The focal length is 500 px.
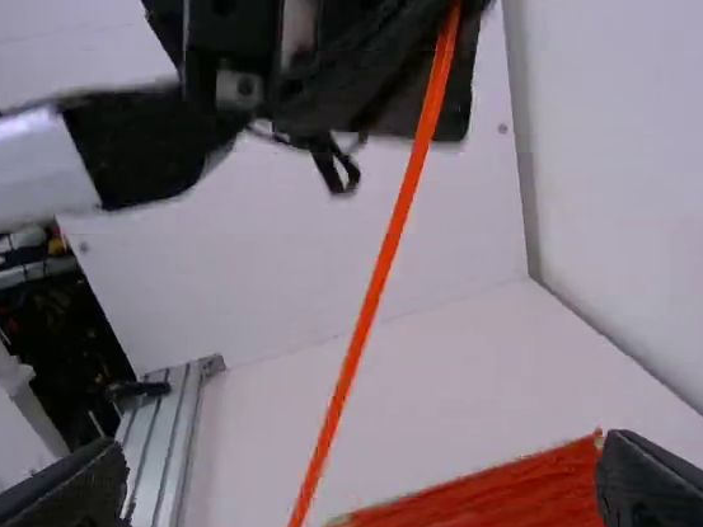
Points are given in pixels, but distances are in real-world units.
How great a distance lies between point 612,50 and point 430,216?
1.238ft

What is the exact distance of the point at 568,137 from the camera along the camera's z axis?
0.768 m

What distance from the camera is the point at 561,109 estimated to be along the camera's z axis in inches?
30.20

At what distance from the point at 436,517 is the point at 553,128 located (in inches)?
23.91

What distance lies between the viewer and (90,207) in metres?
0.256

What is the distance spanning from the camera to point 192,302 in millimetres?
877

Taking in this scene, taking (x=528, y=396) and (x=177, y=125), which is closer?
(x=177, y=125)

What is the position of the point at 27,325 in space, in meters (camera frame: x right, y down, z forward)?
(-1.113, 0.214, 1.709)

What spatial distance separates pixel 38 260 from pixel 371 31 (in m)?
1.787

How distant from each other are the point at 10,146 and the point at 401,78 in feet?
0.711

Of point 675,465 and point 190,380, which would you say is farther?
point 190,380

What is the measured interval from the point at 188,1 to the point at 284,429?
68.5 centimetres

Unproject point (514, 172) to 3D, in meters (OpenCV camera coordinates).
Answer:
(0.293, -0.164, 0.897)

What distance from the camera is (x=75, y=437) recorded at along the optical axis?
1.554 meters

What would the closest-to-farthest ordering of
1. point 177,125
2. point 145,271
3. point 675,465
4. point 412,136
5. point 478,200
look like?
1. point 675,465
2. point 412,136
3. point 177,125
4. point 145,271
5. point 478,200

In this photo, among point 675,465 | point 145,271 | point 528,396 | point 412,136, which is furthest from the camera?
point 145,271

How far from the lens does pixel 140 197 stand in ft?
0.822

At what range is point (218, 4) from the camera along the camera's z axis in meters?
0.155

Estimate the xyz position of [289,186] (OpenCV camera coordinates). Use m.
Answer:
(-0.102, -0.127, 0.830)

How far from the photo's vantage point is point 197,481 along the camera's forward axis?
69.1 centimetres

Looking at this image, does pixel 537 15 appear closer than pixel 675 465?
No

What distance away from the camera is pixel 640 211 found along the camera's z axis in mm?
655

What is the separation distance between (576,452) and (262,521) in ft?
1.285
